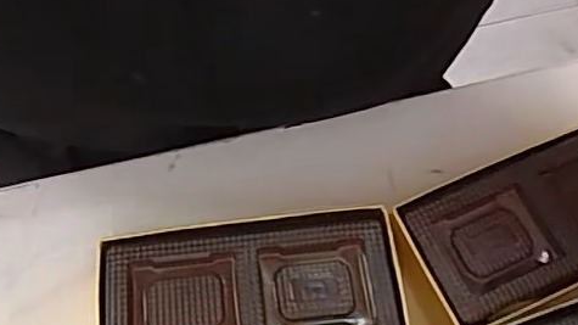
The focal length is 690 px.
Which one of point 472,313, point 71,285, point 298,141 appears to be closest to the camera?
point 472,313

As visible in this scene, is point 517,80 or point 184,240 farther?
point 517,80

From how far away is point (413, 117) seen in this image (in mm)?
328

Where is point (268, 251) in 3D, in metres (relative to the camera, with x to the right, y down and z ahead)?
(-0.008, 0.035, 0.275)

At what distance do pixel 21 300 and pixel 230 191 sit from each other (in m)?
0.101

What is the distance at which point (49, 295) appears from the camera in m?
0.292

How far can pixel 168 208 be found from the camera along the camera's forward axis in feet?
1.020

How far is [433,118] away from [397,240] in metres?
0.081

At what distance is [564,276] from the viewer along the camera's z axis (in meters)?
0.275

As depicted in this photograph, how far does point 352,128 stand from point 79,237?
133 mm

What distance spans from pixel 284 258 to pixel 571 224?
11.7 cm

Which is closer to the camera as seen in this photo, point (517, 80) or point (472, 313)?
point (472, 313)

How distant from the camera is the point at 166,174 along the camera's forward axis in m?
0.316

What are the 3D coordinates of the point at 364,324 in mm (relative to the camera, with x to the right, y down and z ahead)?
(28, 60, 263)

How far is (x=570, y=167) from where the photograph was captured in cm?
29.1

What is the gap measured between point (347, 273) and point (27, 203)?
0.147 meters

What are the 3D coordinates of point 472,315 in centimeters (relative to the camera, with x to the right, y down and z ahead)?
(6.9, 5.7, 26.4)

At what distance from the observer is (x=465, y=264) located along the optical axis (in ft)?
0.908

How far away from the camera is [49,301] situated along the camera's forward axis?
0.291 meters

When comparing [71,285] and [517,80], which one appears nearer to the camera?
[71,285]

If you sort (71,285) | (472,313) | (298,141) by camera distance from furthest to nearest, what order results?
(298,141) > (71,285) > (472,313)

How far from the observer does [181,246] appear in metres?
0.275

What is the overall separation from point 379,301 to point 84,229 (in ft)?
0.432
